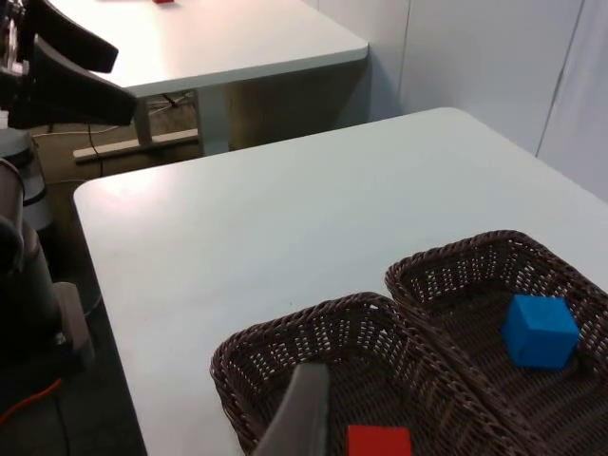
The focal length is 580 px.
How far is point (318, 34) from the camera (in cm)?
135.8
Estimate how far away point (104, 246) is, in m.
0.733
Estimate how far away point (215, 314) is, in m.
0.642
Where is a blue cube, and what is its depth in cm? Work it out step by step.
Location: (541, 331)
Edges: (501, 329), (577, 335)
Size in the image = √((577 − 501)² + (335 − 329)²) = 76 px
Physical size ≈ 7.3 cm
Distance from the camera = focal length × physical size ÷ size in the image = 580 × 7.3 ÷ 76 = 55.7 cm
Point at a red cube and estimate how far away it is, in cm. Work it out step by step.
Location: (379, 442)
Edges: (347, 440), (409, 440)
Size in the image = 409 − 347 = 62 px
Physical size ≈ 4.9 cm
Distance from the camera = focal length × physical size ÷ size in the image = 580 × 4.9 ÷ 62 = 45.8 cm
